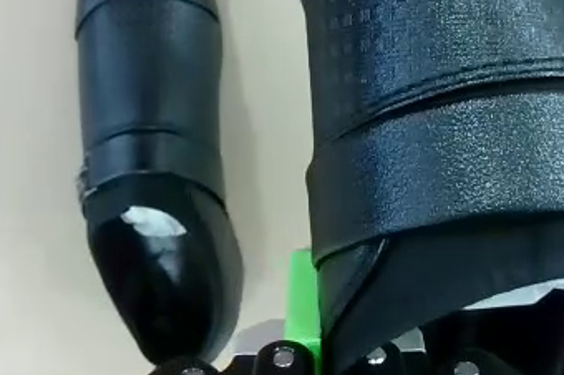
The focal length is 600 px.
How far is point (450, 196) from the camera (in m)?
0.10
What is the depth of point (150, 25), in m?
0.30
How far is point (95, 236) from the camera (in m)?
0.29
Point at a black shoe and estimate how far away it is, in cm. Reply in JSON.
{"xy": [165, 251], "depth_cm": 28.6}
